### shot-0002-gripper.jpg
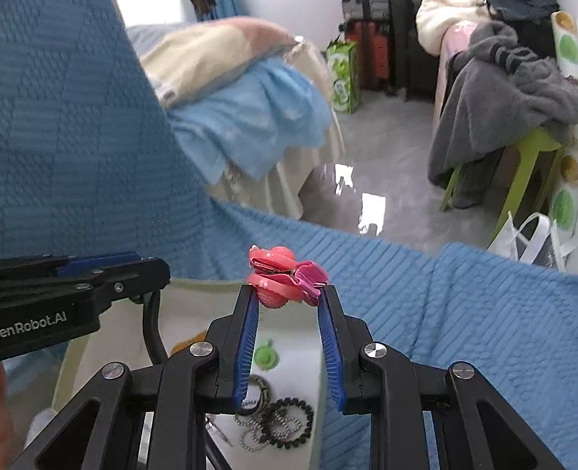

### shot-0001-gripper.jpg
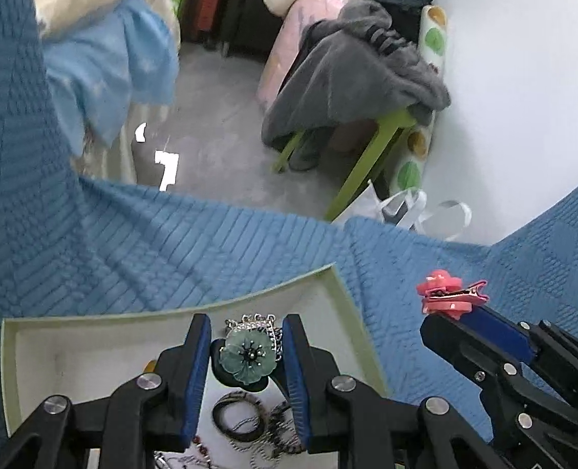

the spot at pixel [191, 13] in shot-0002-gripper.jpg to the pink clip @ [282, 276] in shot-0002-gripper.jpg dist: 2.624 meters
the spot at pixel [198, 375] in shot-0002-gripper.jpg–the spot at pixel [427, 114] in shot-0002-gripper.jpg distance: 1.556 meters
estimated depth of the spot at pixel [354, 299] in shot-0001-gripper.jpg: 0.351 meters
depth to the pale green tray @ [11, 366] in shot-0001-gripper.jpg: 0.120 meters
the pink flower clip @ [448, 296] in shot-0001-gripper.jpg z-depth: 0.133 meters
